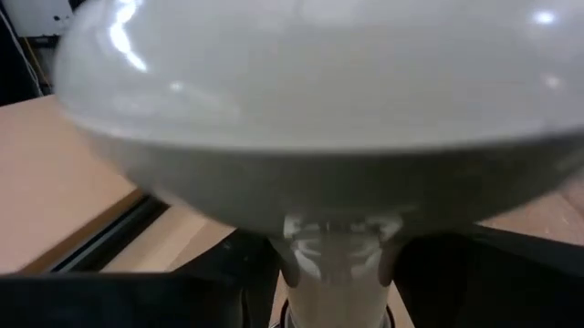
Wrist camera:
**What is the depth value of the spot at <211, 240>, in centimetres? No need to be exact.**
around 26 cm

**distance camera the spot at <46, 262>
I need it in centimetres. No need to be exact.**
around 25 cm

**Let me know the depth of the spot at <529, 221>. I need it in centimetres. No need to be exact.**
around 26 cm

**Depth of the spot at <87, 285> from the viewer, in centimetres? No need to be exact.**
around 3 cm

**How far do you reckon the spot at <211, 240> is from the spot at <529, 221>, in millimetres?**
around 282 mm

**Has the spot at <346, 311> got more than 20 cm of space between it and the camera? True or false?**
false

